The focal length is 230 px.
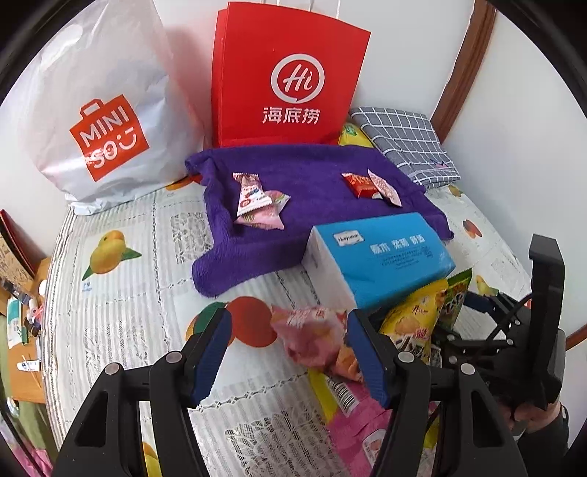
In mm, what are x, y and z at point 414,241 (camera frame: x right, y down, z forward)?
(129, -14, 207)

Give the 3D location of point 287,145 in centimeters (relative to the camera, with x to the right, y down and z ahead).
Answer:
(-0.3, -18.1, 34.3)

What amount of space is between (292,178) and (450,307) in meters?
0.281

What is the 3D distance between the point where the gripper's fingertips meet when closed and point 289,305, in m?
0.082

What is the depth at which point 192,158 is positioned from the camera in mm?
276

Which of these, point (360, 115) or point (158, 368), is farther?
point (360, 115)

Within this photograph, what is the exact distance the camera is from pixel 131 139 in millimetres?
197

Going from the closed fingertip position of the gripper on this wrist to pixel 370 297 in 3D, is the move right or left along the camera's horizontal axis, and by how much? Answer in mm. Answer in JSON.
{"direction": "right", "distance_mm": 63}

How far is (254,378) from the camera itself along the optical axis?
164 mm

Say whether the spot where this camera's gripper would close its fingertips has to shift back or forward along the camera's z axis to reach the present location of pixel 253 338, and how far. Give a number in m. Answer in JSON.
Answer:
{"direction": "forward", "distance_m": 0.054}

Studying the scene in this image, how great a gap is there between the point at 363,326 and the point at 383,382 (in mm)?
32

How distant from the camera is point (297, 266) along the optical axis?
0.239 metres

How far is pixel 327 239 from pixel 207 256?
0.348 feet

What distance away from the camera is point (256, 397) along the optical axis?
0.154 meters

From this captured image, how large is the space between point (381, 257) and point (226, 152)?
265 millimetres

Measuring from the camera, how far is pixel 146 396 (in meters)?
0.059

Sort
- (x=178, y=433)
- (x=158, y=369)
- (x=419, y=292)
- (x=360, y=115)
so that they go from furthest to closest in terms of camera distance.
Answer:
1. (x=360, y=115)
2. (x=419, y=292)
3. (x=158, y=369)
4. (x=178, y=433)

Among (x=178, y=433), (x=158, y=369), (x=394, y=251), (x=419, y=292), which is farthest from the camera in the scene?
(x=394, y=251)

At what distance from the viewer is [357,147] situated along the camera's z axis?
393 millimetres

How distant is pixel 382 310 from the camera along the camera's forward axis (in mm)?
179

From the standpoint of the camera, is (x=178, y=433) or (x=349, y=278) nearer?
(x=178, y=433)

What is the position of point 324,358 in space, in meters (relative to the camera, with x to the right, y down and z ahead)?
(0.024, 0.072, 0.144)

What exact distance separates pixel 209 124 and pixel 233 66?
0.507 ft

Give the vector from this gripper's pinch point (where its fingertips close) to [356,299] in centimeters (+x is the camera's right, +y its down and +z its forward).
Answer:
(5.0, -0.2, 3.1)

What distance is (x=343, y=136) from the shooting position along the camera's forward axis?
15.82 inches

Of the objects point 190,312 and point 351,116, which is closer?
point 190,312

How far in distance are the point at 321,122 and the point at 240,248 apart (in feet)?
0.908
